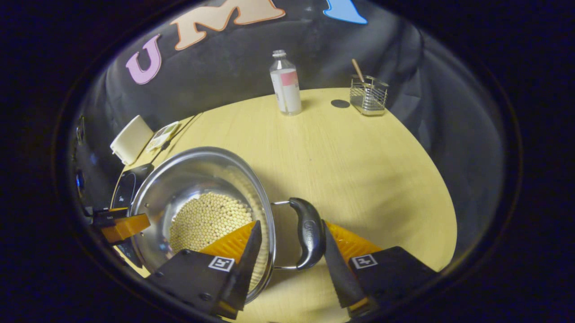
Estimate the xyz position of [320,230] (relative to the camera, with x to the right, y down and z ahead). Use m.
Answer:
(0.029, 0.067, 0.116)

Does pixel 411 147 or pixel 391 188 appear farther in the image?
pixel 411 147

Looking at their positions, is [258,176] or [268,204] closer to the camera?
[268,204]

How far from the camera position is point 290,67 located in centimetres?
25.0

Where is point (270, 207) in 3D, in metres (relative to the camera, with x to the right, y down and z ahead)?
(-0.016, 0.044, 0.128)

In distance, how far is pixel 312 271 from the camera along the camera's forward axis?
13.5 cm

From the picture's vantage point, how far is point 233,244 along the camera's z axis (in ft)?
0.303

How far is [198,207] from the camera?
0.218 m

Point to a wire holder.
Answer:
(369,93)

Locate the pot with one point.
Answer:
(193, 180)

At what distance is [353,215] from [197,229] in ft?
0.827

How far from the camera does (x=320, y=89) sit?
44.5 cm

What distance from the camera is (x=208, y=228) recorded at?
191 mm

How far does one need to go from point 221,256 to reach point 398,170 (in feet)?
0.936

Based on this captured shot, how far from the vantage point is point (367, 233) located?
0.155 metres

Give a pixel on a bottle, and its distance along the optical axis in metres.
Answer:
(285, 83), 0.274 metres

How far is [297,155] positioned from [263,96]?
0.352 meters

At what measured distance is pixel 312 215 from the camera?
0.414 ft

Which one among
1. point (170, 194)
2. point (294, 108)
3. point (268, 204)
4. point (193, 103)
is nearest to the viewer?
point (268, 204)

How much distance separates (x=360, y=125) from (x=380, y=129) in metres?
0.050
